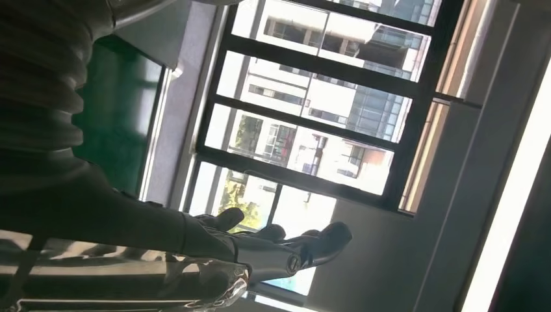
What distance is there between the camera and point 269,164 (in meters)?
2.791

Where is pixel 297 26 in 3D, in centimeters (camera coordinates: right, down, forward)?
(21.9, -129.6, 270.5)

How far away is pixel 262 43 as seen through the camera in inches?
108.71

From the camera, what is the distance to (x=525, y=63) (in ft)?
7.069

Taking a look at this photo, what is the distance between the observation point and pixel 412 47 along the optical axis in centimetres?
249.2

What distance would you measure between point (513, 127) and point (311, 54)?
1.781m

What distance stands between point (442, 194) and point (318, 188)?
1.083 metres

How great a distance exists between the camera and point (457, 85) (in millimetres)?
2429

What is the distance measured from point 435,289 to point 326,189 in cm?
122.9

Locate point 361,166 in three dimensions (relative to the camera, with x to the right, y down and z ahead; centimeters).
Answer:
(81.1, 5.9, 261.1)

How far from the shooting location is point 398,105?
252.2 cm

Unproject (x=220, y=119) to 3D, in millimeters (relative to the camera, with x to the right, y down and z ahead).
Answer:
(-559, -419, 2898)

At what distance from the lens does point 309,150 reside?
2714mm

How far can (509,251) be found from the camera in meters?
1.402

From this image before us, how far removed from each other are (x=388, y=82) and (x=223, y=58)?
1.609 meters

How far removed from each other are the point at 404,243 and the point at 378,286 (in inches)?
18.36

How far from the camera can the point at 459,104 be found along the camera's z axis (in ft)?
7.851

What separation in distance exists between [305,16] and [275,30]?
1.045 ft
